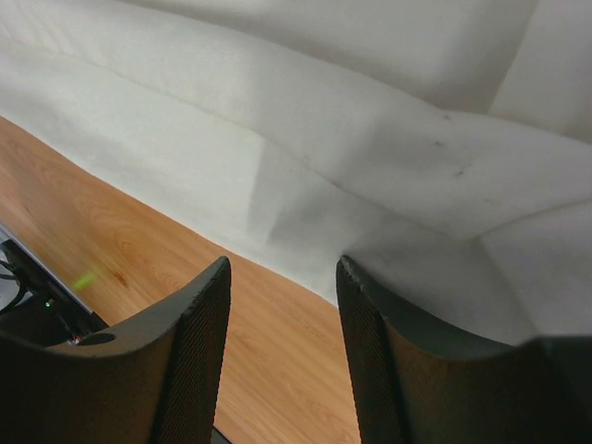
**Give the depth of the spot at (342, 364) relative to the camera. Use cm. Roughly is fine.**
around 19 centimeters

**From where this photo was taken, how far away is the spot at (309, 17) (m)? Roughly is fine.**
around 0.10 meters

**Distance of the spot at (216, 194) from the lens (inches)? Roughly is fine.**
around 6 inches

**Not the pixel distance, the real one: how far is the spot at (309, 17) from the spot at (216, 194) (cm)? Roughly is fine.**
around 8 centimeters

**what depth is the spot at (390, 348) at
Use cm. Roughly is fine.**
around 7 centimeters

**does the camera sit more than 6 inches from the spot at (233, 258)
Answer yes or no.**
yes

